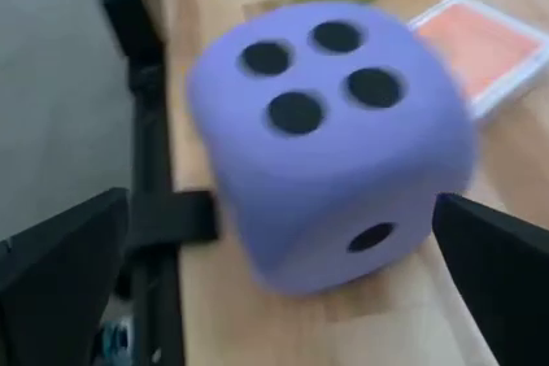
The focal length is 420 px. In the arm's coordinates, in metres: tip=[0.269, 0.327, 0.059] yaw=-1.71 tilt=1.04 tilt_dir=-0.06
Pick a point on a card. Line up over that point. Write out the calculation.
Card: at (496, 51)
Spot straight below the gripper: (290, 238)
Error right in the picture ≈ 0.109 m
Error up in the picture ≈ 0.113 m
Picture right, in the arm's axes = (cos(yaw), sin(yaw)) = (cos(-1.71), sin(-1.71)) = (-0.139, -0.990)
Picture up, in the arm's axes = (-sin(yaw), cos(yaw)) = (0.990, -0.139)
Move = error right × picture right + error up × picture up = 0.109 × (-0.139, -0.990) + 0.113 × (0.990, -0.139) = (0.097, -0.124) m
New position = tip + move = (0.269, 0.327) + (0.097, -0.124) = (0.366, 0.203) m
Distance to move = √(0.097² + (-0.124)²) = 0.157 m
Already lined up (within 0.02 m)? 0.157 ≥ 0.02, so no
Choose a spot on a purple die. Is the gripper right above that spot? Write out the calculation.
Purple die: at (326, 99)
Spot straight below the gripper: (290, 238)
Error right in the picture ≈ 0.014 m
Error up in the picture ≈ 0.031 m
Picture right, in the arm's axes = (cos(yaw), sin(yaw)) = (cos(-1.71), sin(-1.71)) = (-0.139, -0.990)
Picture up, in the arm's axes = (-sin(yaw), cos(yaw)) = (0.990, -0.139)
Move = error right × picture right + error up × picture up = 0.014 × (-0.139, -0.990) + 0.031 × (0.990, -0.139) = (0.029, -0.018) m
New position = tip + move = (0.269, 0.327) + (0.029, -0.018) = (0.298, 0.309) m
Distance to move = √(0.029² + (-0.018)²) = 0.034 m
Lined up (within 0.02 m)? 0.034 ≥ 0.02, so no
